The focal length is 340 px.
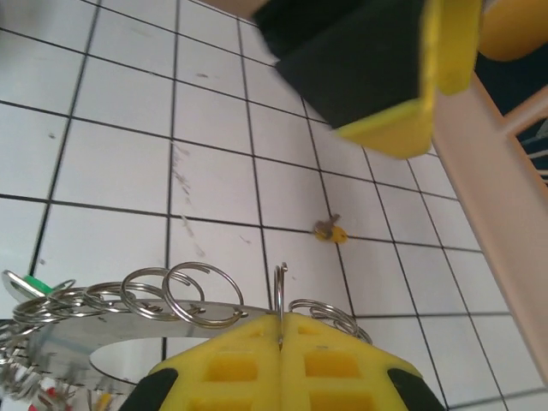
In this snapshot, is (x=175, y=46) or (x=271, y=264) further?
(x=175, y=46)

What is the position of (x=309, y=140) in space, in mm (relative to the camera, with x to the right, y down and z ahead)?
(52, -99, 490)

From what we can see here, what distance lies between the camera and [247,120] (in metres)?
0.452

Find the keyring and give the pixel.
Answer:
(169, 296)

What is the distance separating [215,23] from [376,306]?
0.482 metres

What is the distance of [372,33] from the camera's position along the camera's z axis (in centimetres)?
10.3

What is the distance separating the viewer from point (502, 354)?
1.455ft

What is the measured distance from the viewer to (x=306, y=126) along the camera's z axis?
503 millimetres

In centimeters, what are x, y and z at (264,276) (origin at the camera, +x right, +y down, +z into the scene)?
(-1.0, 6.9, 34.2)

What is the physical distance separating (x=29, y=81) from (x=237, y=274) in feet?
0.927

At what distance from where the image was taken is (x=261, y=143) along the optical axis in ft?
1.448

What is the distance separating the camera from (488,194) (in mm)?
597

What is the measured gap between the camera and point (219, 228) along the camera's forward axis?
1.141 feet

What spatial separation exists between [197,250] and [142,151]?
12.2cm

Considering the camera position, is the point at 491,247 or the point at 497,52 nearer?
the point at 491,247

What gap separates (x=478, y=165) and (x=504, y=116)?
0.303 feet

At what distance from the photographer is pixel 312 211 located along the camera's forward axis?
0.421m

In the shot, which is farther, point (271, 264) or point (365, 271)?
point (365, 271)
